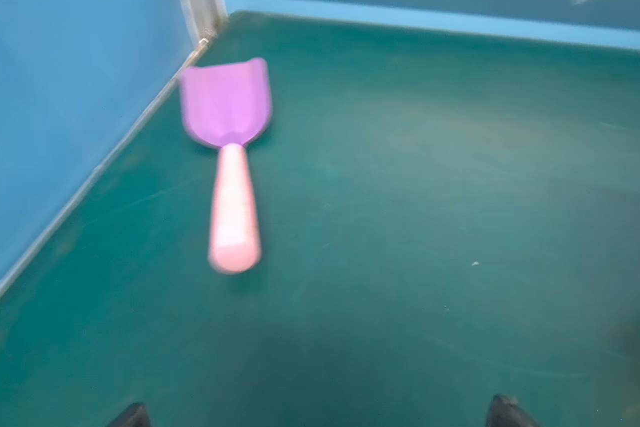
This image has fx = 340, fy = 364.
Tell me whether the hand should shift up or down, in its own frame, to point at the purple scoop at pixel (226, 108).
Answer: Move the gripper up.
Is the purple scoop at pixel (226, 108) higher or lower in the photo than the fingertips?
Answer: The purple scoop at pixel (226, 108) is higher in the photo.
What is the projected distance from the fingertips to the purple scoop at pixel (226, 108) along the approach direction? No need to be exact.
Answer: It's 0.21 m.
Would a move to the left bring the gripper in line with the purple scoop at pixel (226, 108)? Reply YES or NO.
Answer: YES
